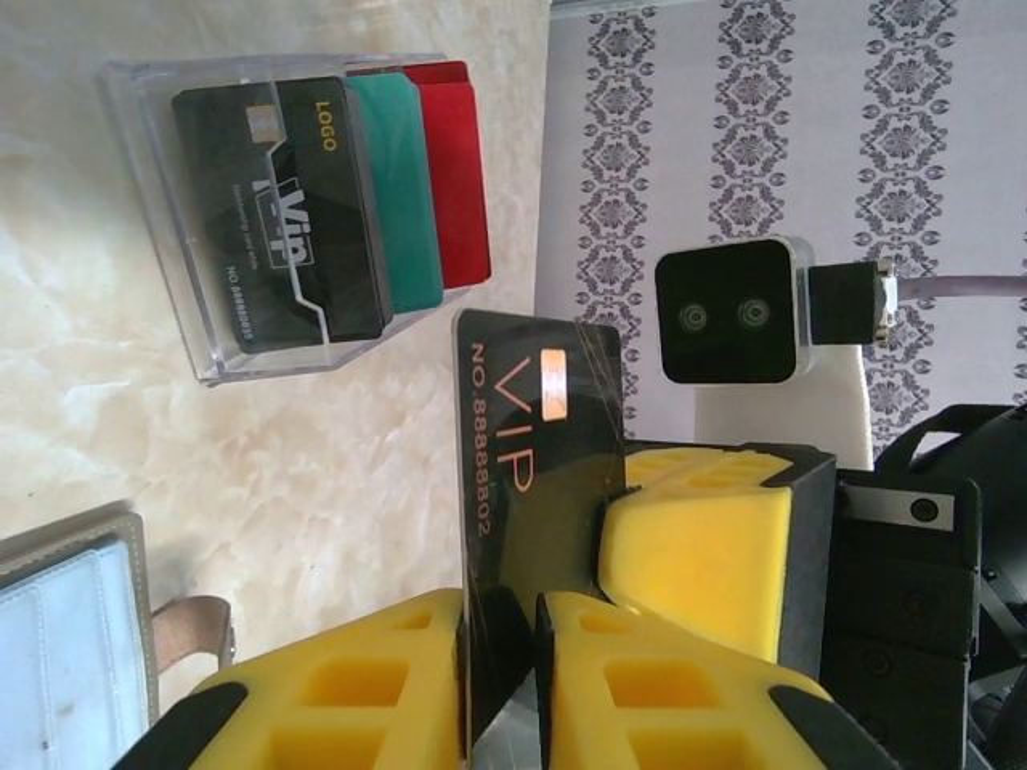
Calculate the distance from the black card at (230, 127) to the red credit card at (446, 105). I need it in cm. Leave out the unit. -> 8.3
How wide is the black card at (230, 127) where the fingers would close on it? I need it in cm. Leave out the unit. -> 5.8
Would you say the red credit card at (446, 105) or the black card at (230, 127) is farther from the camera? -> red credit card
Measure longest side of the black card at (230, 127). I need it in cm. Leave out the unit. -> 8.7
